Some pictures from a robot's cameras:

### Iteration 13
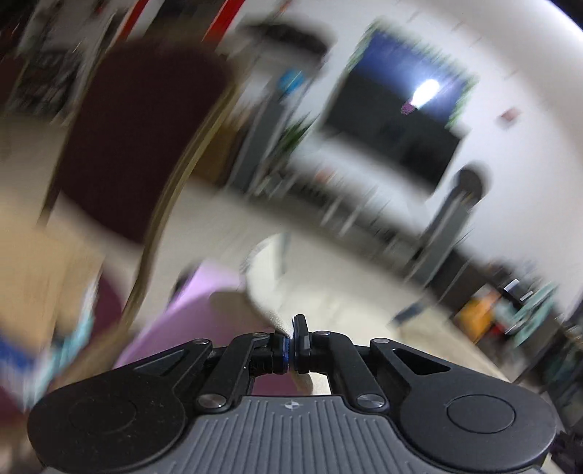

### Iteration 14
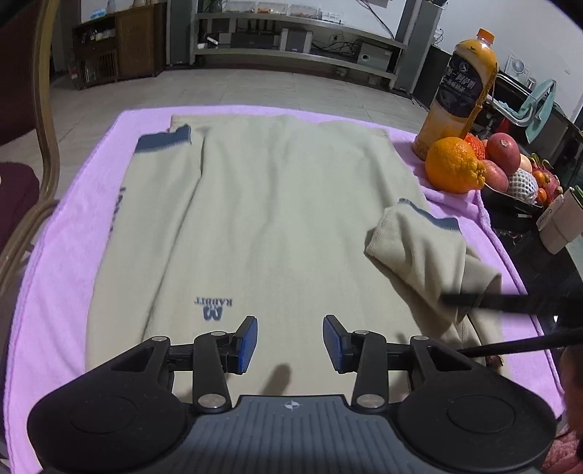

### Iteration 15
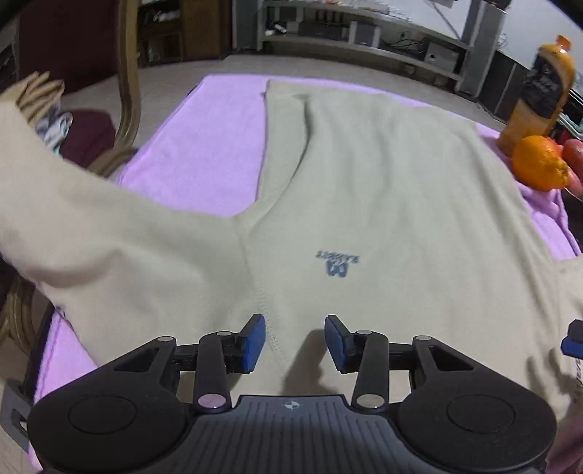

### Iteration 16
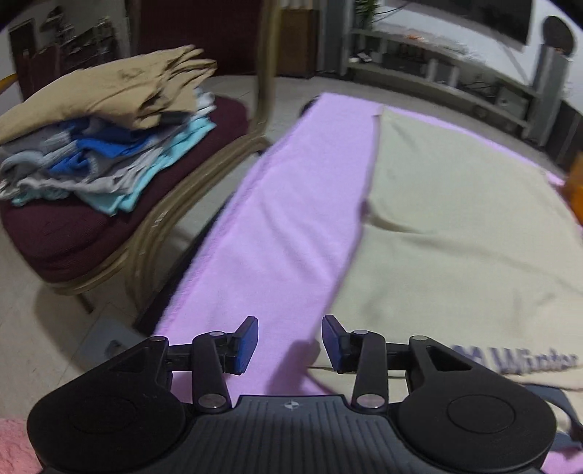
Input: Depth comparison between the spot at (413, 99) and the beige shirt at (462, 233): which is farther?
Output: Looks like the spot at (413, 99).
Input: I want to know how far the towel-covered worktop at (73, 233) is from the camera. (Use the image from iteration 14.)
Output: I'd say 0.24 m.
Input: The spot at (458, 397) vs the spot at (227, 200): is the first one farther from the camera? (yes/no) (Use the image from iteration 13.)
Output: no
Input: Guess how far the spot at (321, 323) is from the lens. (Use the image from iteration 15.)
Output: Estimated at 0.18 m.
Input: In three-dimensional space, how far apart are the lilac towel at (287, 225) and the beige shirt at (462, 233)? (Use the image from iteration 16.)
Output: Roughly 0.19 m.
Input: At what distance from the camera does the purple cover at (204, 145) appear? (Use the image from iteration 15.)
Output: It's 0.29 m away.
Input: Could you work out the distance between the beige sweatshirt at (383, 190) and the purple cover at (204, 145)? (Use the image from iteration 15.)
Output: About 0.21 m, straight-line.
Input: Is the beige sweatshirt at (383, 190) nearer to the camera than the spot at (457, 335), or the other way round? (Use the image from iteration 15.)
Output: The spot at (457, 335) is nearer the lens.
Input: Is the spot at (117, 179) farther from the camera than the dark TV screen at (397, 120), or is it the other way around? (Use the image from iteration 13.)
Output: My answer is the dark TV screen at (397, 120).
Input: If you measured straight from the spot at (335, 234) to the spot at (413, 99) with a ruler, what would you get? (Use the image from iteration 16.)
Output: Just about 2.11 m.
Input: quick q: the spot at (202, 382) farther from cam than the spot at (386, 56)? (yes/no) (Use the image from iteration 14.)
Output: no
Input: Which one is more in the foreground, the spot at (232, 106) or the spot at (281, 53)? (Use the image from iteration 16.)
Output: The spot at (232, 106) is in front.
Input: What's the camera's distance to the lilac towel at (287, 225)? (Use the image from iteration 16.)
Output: I'd say 0.25 m.
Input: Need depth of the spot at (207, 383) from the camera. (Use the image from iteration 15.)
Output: 0.07 m, roughly.
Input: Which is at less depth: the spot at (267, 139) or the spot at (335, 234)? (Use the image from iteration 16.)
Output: The spot at (335, 234) sits closer.
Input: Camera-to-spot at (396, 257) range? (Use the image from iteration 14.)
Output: About 0.26 m.
